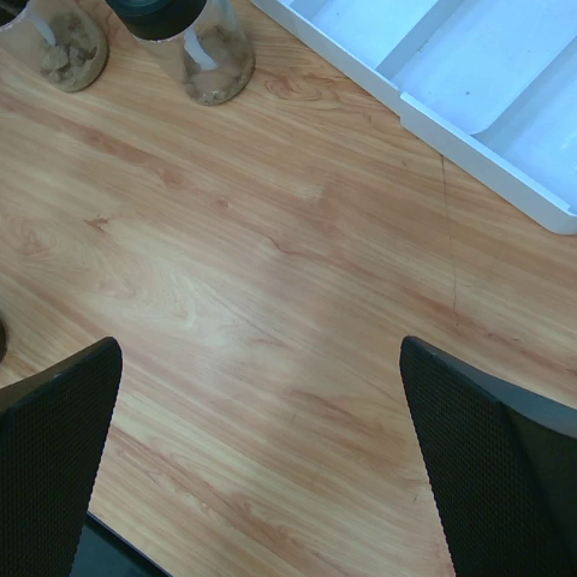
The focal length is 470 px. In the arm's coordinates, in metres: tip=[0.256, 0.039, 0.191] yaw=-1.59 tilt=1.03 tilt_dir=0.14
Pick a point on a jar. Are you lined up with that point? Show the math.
Jar: pixel (196, 41)
Where the gripper would land if lowered straight down: (333, 350)
Error right in the image: about -0.072 m
Error up in the image: about 0.195 m
Image right, in the arm's axes = (cos(yaw), sin(yaw)) = (cos(-1.59), sin(-1.59)) = (-0.019, -1.000)
Image up, in the arm's axes = (-sin(yaw), cos(yaw)) = (1.000, -0.019)
Move = error right * image right + error up * image up = -0.072 * (-0.019, -1.000) + 0.195 * (1.000, -0.019) = (0.196, 0.068) m
New position = tip + move = (0.256, 0.039) + (0.196, 0.068) = (0.452, 0.107) m
Length of the move = sqrt(0.196^2 + 0.068^2) = 0.207 m
Lined up (within 0.02 m)? 0.207 >= 0.02, so no
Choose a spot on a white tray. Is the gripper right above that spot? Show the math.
White tray: pixel (506, 84)
Where the gripper would land if lowered straight down: (333, 350)
Error right in the image: about 0.120 m
Error up in the image: about 0.171 m
Image right, in the arm's axes = (cos(yaw), sin(yaw)) = (cos(-1.59), sin(-1.59)) = (-0.019, -1.000)
Image up, in the arm's axes = (-sin(yaw), cos(yaw)) = (1.000, -0.019)
Move = error right * image right + error up * image up = 0.120 * (-0.019, -1.000) + 0.171 * (1.000, -0.019) = (0.169, -0.123) m
New position = tip + move = (0.256, 0.039) + (0.169, -0.123) = (0.425, -0.084) m
Length of the move = sqrt(0.169^2 + (-0.123)^2) = 0.209 m
Lined up (within 0.02 m)? 0.209 >= 0.02, so no
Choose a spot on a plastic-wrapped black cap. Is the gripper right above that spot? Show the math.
Plastic-wrapped black cap: pixel (148, 18)
Where the gripper would land if lowered straight down: (333, 350)
Error right in the image: about -0.089 m
Error up in the image: about 0.191 m
Image right, in the arm's axes = (cos(yaw), sin(yaw)) = (cos(-1.59), sin(-1.59)) = (-0.019, -1.000)
Image up, in the arm's axes = (-sin(yaw), cos(yaw)) = (1.000, -0.019)
Move = error right * image right + error up * image up = -0.089 * (-0.019, -1.000) + 0.191 * (1.000, -0.019) = (0.193, 0.085) m
New position = tip + move = (0.256, 0.039) + (0.193, 0.085) = (0.449, 0.124) m
Length of the move = sqrt(0.193^2 + 0.085^2) = 0.211 m
Lined up (within 0.02 m)? 0.211 >= 0.02, so no
